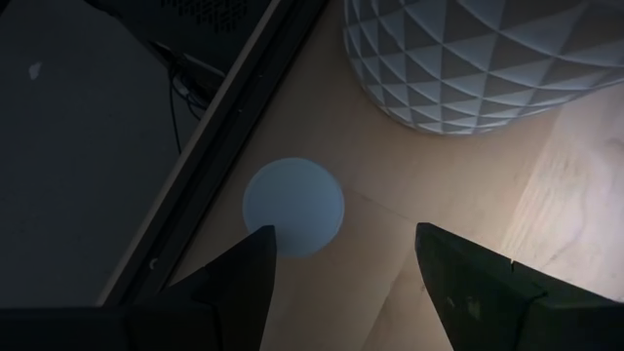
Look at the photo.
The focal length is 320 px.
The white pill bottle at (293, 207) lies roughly 2 centimetres from the fingertips.
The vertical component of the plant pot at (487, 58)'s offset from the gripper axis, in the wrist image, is 6 centimetres up.
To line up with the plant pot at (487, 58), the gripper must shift right.
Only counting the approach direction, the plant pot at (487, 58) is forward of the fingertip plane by 1 centimetre.
